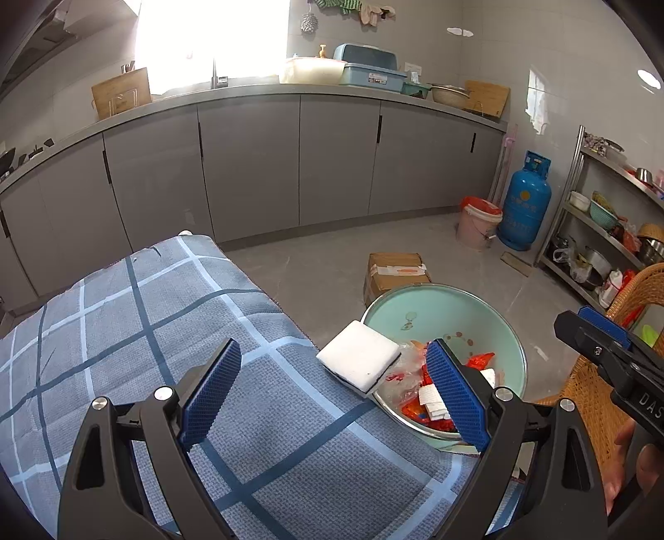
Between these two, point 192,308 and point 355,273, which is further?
point 355,273

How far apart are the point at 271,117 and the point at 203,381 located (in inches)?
42.26

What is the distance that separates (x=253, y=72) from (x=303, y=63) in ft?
1.80

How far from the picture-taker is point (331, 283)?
1094 mm

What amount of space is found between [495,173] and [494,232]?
771 millimetres

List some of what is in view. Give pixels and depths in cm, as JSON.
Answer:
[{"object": "round mint-green metal bowl", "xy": [457, 308], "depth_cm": 34.6}, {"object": "blue-grey checked cloth", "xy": [165, 315], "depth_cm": 26.3}]

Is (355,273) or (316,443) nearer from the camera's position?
(316,443)

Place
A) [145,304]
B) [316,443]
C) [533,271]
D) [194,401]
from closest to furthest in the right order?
[194,401], [316,443], [145,304], [533,271]

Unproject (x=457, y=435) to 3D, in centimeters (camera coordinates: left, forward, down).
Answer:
(-11.2, 17.5, 14.5)

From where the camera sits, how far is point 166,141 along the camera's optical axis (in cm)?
74.9

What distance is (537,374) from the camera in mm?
726

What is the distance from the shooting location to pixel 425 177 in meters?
1.42

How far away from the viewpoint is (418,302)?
354 mm

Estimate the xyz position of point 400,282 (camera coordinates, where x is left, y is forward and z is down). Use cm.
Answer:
(-23.4, 85.9, 3.1)

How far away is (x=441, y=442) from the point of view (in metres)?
0.18

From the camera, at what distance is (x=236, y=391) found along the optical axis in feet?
0.67

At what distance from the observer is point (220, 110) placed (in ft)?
2.56

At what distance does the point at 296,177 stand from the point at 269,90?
16.88 inches
